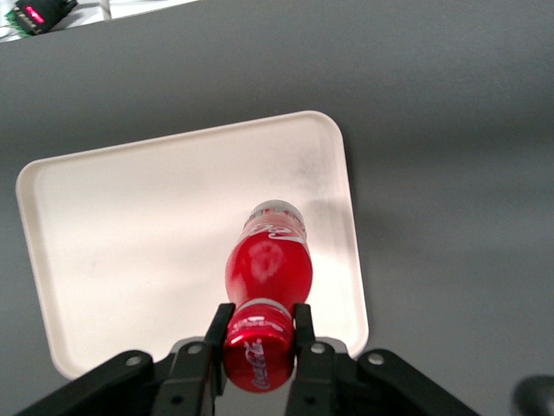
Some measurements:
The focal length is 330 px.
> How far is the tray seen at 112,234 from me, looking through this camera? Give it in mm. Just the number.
382
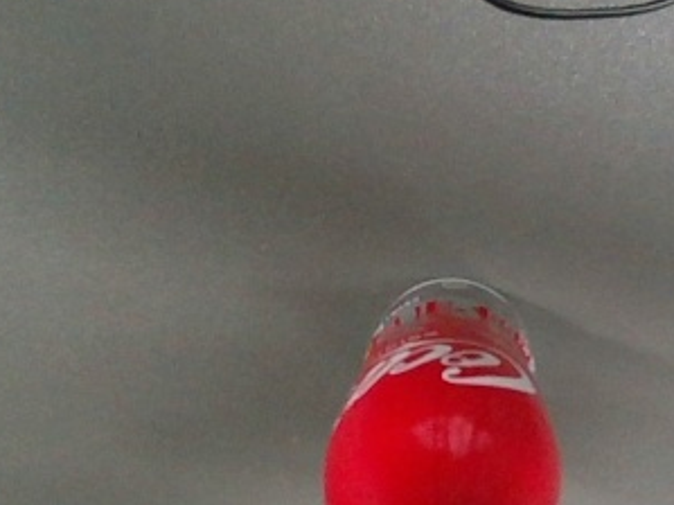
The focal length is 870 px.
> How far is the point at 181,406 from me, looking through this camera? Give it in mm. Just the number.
301
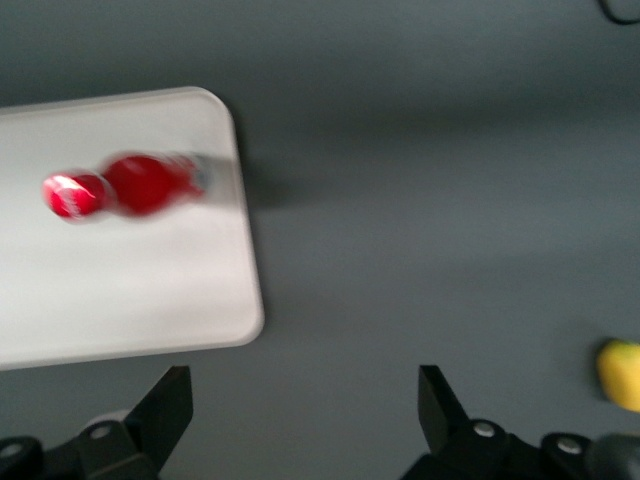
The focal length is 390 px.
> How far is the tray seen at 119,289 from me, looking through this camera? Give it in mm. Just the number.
411
